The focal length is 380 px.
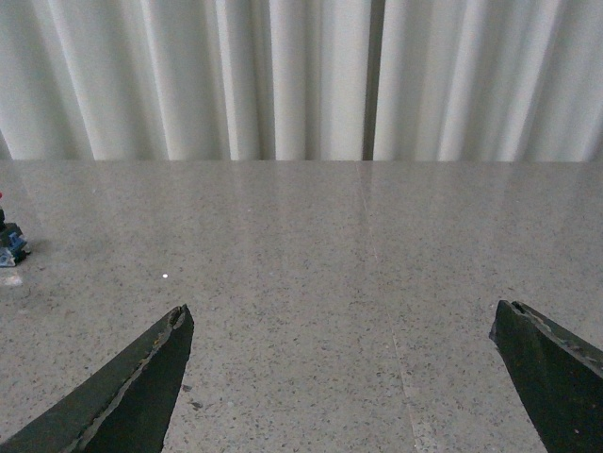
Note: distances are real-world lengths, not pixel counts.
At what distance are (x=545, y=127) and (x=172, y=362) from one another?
2.497ft

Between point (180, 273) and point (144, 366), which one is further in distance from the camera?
point (180, 273)

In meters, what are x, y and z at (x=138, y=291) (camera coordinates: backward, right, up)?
(-0.362, -0.158, -0.058)

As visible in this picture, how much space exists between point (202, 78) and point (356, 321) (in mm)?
526

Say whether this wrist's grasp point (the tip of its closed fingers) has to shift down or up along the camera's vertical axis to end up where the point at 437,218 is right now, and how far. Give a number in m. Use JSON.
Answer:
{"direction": "up", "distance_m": 0.039}

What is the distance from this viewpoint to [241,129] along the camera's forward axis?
0.67 metres

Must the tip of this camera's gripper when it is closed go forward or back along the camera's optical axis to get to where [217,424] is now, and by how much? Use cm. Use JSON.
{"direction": "forward", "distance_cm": 14.5}

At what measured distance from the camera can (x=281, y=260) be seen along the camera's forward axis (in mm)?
406

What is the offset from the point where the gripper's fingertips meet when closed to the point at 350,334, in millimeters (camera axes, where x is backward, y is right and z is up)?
(-211, 33, -63)

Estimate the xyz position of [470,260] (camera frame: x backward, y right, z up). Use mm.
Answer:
(-402, 181, -32)

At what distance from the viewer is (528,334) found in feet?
0.28

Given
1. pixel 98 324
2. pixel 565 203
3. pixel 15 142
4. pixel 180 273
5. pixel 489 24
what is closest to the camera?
pixel 98 324

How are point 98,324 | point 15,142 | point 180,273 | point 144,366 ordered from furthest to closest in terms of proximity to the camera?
1. point 15,142
2. point 180,273
3. point 98,324
4. point 144,366

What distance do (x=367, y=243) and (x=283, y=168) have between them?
26.8 centimetres

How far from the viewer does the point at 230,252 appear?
0.42 metres

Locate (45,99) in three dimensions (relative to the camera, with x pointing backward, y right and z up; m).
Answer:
(-0.665, -0.458, 0.235)

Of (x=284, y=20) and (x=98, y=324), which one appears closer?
(x=98, y=324)

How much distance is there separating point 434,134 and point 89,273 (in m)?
0.58

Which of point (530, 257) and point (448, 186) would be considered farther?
point (448, 186)

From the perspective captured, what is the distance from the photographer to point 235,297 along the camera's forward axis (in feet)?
1.16

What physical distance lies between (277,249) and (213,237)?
0.08 m

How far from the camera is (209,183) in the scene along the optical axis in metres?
0.59

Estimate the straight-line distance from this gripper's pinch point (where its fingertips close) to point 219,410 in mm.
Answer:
194

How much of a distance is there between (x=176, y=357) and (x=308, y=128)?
0.64m

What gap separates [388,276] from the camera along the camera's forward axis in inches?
14.89

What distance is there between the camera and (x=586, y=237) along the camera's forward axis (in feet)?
1.45

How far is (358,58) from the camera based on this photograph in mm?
600
